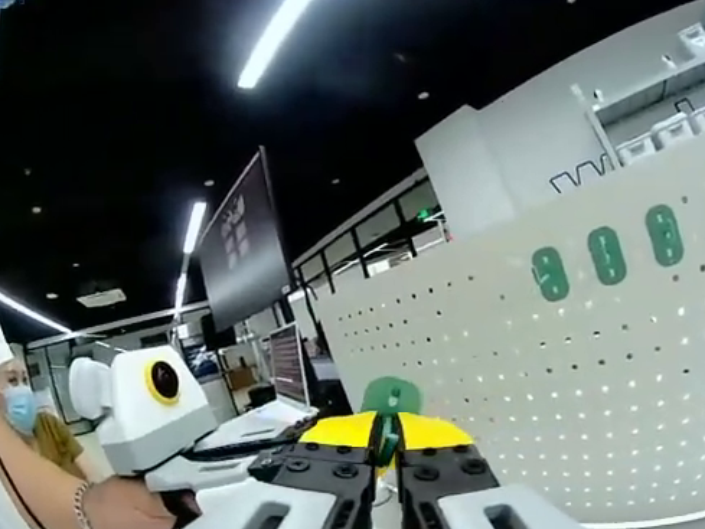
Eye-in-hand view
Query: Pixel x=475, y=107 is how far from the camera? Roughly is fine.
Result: 267 centimeters.
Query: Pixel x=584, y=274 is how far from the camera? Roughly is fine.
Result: 19 centimeters.
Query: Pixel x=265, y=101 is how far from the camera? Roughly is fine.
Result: 214 centimeters.
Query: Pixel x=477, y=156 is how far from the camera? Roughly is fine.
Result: 250 centimeters.
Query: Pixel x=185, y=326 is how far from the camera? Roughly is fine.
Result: 545 centimeters.
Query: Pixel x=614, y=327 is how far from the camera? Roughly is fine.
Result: 17 centimeters.
